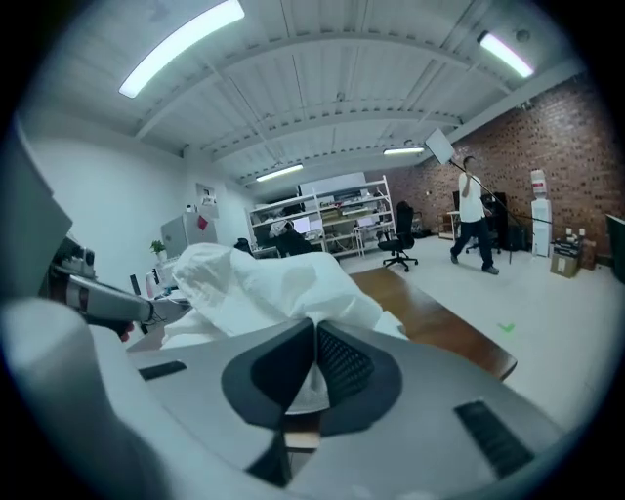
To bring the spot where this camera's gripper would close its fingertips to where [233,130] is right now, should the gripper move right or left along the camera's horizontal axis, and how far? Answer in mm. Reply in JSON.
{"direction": "left", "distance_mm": 1328}

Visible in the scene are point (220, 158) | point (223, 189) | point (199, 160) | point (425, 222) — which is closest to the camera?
point (199, 160)

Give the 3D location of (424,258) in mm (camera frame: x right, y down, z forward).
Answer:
(2112, 195, 2447)

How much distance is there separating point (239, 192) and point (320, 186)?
305.9 centimetres

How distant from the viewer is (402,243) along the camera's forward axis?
6.968ft

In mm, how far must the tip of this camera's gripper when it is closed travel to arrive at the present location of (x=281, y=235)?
2310

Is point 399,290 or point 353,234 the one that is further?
point 353,234

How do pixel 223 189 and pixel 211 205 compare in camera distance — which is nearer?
pixel 211 205

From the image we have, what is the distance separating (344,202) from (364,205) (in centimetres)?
81.8

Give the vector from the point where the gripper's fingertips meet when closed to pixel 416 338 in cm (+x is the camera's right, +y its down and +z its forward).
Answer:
(21.8, 13.5, 13.4)

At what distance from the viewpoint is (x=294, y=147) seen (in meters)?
2.93

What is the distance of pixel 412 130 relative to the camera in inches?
99.83

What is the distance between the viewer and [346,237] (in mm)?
3768

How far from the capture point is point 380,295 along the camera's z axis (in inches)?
17.59

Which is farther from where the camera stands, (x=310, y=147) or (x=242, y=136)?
(x=310, y=147)

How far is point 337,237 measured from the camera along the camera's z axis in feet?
12.08

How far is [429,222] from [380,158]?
2.58 metres

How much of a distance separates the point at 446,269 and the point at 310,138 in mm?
3501

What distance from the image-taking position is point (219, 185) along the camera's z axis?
8.094ft

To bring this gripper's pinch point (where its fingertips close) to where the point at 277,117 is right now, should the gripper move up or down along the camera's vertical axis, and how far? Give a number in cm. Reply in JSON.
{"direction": "up", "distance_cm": 215.5}

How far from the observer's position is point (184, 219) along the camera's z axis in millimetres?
1300

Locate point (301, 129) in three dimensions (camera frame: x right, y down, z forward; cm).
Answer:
(-23.3, -203.9, 210.6)

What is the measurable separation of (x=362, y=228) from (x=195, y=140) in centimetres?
369.0

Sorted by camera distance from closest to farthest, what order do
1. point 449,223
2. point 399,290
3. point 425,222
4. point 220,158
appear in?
point 399,290, point 220,158, point 449,223, point 425,222

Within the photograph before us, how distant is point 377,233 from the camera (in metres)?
3.96

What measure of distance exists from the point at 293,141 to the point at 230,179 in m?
1.89

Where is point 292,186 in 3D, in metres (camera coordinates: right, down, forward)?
(-0.671, -1.868, 4.179)
